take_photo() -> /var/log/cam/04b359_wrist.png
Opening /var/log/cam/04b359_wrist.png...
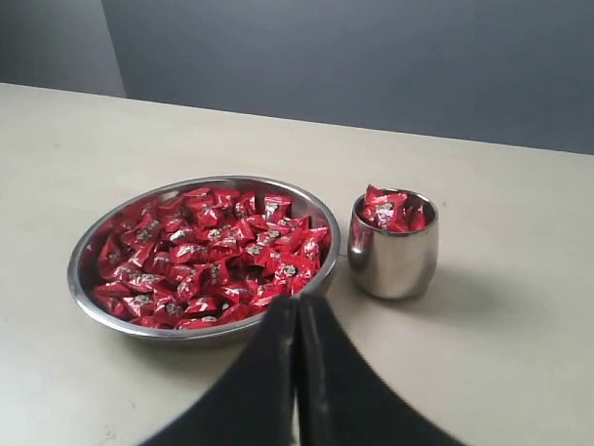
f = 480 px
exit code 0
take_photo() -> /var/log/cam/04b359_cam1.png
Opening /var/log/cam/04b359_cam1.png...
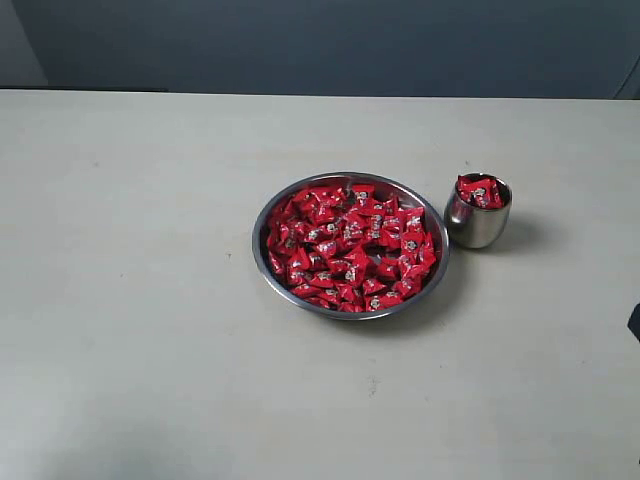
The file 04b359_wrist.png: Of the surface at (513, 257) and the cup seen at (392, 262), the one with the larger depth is the surface at (513, 257).
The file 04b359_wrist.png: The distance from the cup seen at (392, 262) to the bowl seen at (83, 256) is 10.3 inches.
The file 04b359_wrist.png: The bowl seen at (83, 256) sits 16.5 inches from the camera.
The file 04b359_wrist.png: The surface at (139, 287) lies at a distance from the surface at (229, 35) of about 31.0 inches.
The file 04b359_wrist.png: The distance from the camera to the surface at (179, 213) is 19.8 inches.
